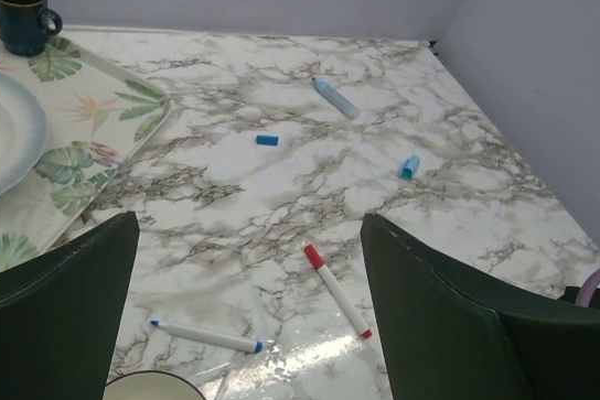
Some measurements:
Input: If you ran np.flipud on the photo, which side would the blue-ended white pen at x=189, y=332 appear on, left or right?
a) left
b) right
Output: a)
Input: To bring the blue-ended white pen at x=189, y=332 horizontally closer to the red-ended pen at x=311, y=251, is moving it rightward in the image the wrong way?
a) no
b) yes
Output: a)
